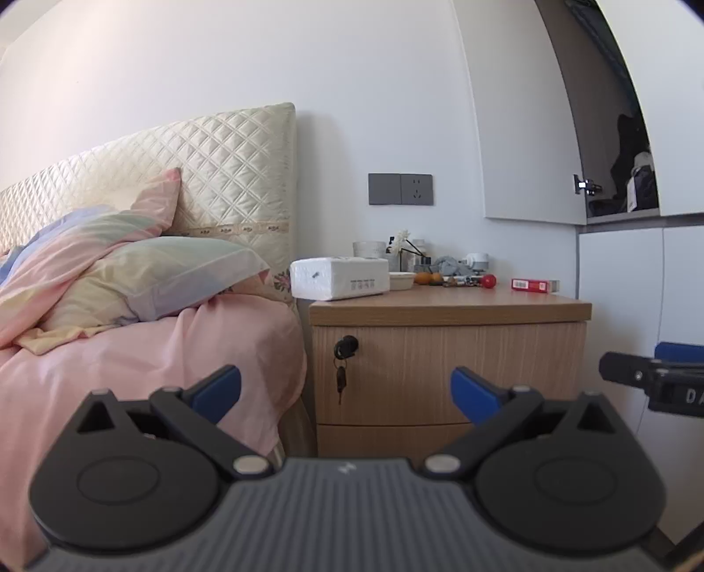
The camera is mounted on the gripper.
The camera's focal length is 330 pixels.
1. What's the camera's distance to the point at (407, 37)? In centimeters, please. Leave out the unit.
76.0
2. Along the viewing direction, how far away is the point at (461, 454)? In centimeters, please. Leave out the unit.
6.2
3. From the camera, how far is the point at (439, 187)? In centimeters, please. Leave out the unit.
81.4
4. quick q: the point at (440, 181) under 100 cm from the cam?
Yes.
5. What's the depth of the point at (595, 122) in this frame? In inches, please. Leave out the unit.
28.4
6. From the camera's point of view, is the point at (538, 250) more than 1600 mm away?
No.
